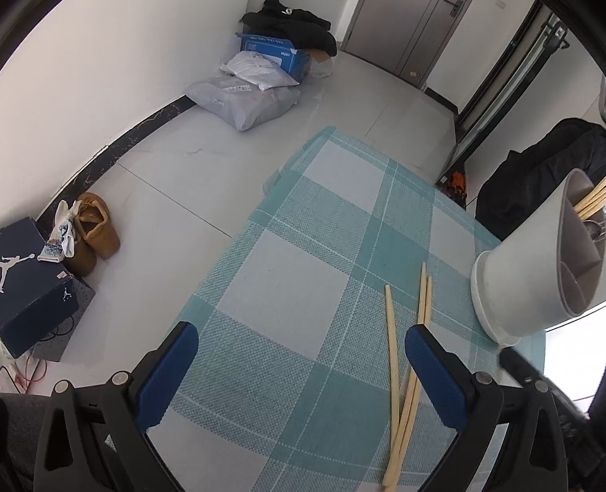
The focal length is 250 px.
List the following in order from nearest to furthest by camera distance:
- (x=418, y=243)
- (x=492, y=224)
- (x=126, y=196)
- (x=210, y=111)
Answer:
(x=418, y=243), (x=492, y=224), (x=126, y=196), (x=210, y=111)

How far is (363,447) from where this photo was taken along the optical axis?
124mm

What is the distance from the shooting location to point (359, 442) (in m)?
0.125

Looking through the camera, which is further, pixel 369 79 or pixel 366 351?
pixel 369 79

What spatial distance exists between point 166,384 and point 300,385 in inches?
3.67

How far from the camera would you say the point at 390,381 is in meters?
0.153

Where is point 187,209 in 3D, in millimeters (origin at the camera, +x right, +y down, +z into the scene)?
(-329, -108, 647)

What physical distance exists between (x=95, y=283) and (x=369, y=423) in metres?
0.698

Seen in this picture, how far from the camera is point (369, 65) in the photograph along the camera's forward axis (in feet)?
5.639

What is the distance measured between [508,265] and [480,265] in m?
0.045

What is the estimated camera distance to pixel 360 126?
1065mm

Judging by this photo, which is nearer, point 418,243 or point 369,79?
point 418,243

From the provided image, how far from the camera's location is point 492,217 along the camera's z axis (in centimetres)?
43.3

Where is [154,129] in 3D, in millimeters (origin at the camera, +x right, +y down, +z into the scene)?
(-574, -466, 758)

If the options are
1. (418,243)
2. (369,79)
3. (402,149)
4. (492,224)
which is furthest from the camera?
(369,79)

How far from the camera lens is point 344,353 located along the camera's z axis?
0.156 metres

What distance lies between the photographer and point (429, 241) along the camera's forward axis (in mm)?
231

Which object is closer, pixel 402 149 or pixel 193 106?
pixel 193 106

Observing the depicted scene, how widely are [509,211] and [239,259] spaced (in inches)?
20.90

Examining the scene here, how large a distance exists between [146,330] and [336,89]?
1.459 metres

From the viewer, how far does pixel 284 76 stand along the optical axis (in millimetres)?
885

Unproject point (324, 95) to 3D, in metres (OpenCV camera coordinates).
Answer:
(0.117, -0.818, 1.149)
